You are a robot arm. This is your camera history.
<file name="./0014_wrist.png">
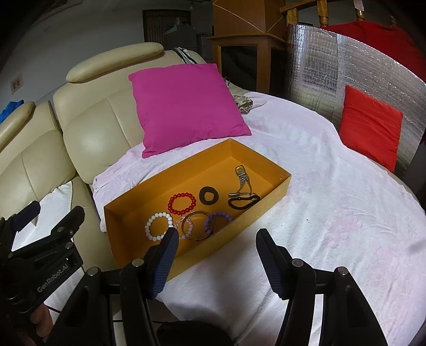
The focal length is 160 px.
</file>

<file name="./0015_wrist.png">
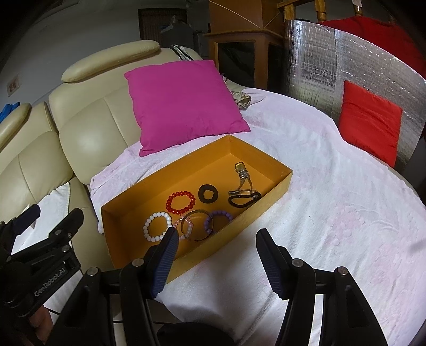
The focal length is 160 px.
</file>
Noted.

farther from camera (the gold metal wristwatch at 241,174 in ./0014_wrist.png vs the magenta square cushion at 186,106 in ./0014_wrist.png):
The magenta square cushion.
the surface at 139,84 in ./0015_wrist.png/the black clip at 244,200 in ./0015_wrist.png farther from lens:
The surface at 139,84 in ./0015_wrist.png.
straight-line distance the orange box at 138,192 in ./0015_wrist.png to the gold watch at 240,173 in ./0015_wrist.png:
9.3 in.
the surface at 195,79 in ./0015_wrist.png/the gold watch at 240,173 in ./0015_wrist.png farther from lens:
The surface at 195,79 in ./0015_wrist.png.
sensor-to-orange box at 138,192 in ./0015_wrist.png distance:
13.1 in.
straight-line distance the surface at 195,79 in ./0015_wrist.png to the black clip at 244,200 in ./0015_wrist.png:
18.1 in.
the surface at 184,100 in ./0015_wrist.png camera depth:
18.7 in.
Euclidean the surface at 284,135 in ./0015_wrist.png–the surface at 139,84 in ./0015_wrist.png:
21.8 in.
